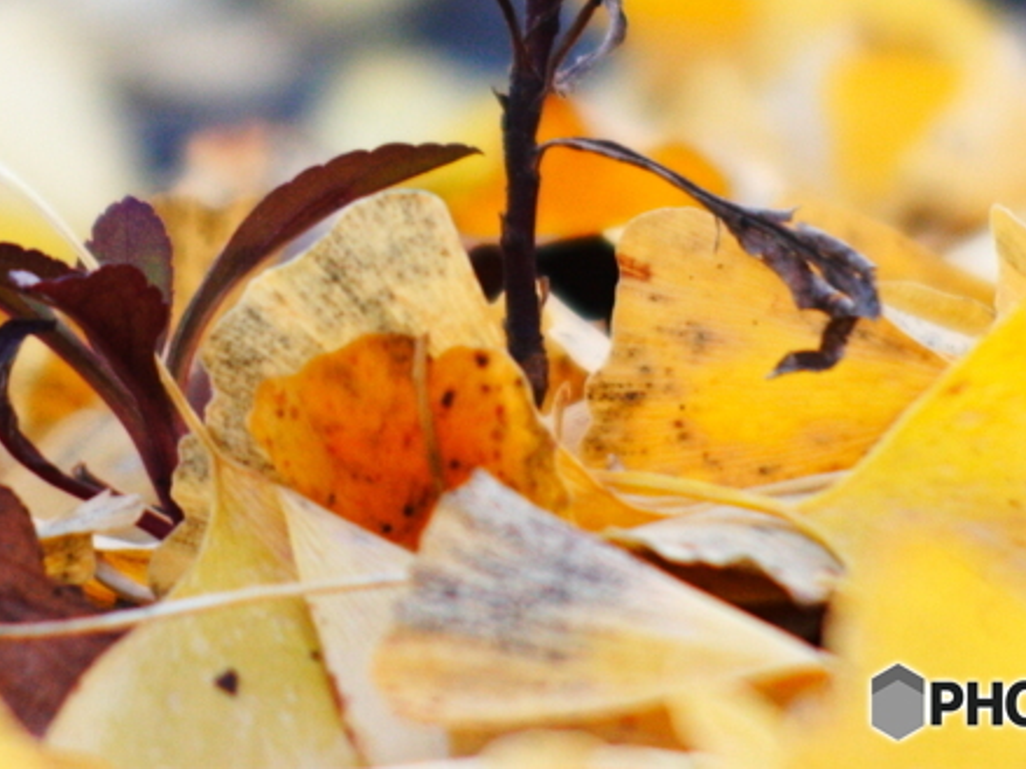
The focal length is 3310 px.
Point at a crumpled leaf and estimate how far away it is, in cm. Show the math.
Position in the image: (557, 625)
Edges: (398, 608), (819, 657)
Apparent size = sqrt((819 - 398)^2 + (657 - 608)^2) = 424 px
True size ≈ 5.5 cm
Distance = focal length * true size / apparent size = 3310 * 5.5 / 424 = 42.9 cm
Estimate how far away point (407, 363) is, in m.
0.475
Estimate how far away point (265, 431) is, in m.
0.482
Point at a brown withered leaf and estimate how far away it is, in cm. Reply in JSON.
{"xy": [1, 594], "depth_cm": 46.9}
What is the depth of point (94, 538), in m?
0.502
